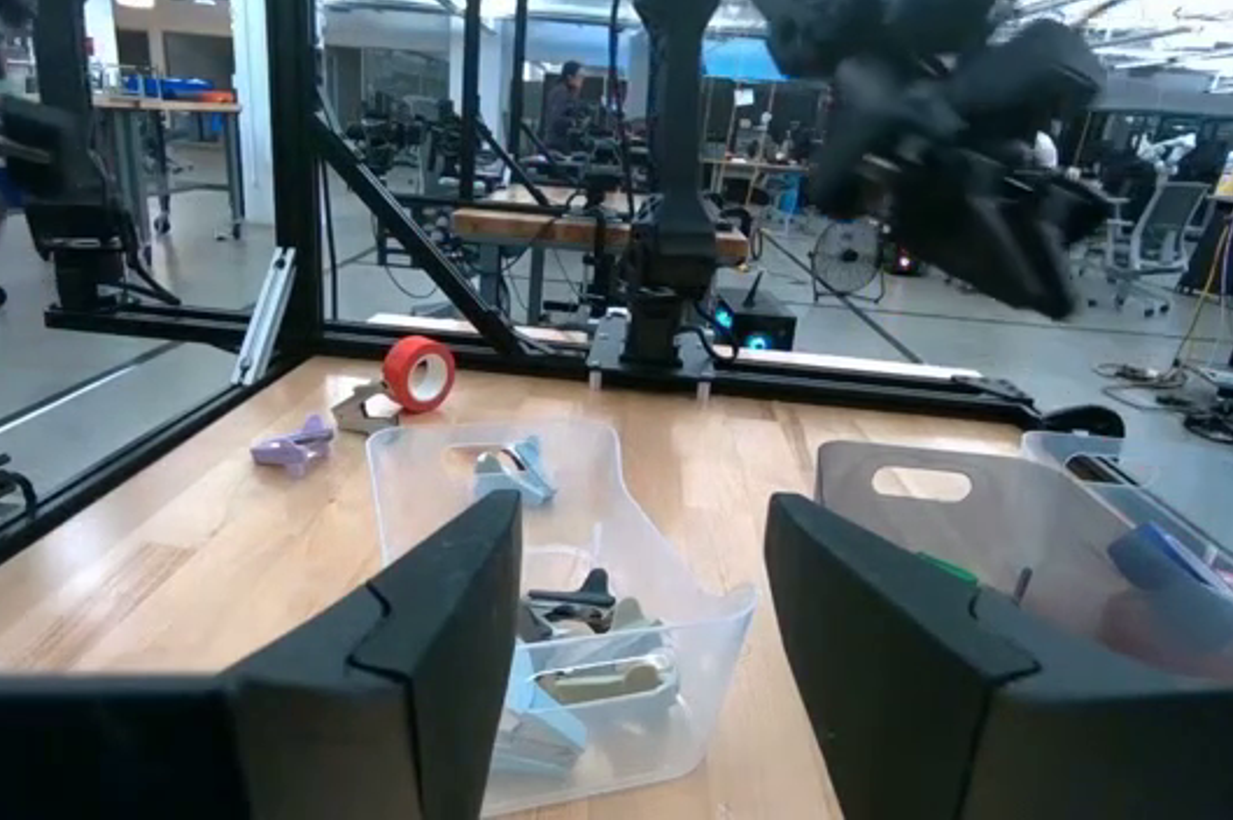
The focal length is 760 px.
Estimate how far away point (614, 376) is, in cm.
74.9
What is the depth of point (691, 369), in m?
0.759
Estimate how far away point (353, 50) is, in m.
3.897
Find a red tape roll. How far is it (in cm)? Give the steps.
Position in the image: (423, 362)
Edge pixels: (418, 336), (418, 411)
Apparent span = 411 - 336 = 75 px
Actual span ~ 6.3 cm
Depth = focal length * actual span / apparent span = 760 * 6.3 / 75 = 63.8 cm
